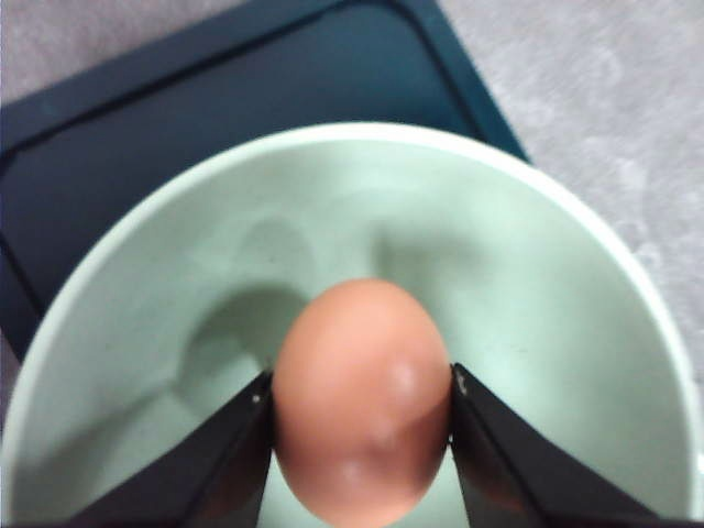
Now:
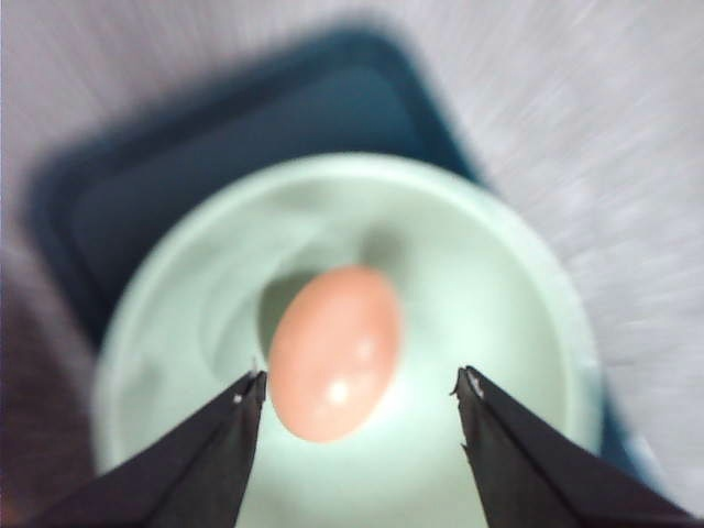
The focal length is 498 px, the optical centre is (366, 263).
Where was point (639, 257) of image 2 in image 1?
out of view
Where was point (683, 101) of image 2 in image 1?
out of view
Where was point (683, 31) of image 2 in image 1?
out of view
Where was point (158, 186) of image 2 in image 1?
[111, 155]
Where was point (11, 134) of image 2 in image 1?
out of view
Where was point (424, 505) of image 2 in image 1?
out of view
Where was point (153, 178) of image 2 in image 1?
[103, 145]
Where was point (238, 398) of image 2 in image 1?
on the gripper
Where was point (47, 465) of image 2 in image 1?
out of view
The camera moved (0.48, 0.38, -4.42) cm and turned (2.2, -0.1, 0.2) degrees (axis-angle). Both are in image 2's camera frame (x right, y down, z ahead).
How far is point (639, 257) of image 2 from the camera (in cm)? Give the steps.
Same point in image 1: out of view, so can't triangulate
Depth by eye ≈ 22.7 cm
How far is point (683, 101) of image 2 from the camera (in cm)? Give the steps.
Same point in image 1: out of view, so can't triangulate
Depth by eye ≈ 24.1 cm
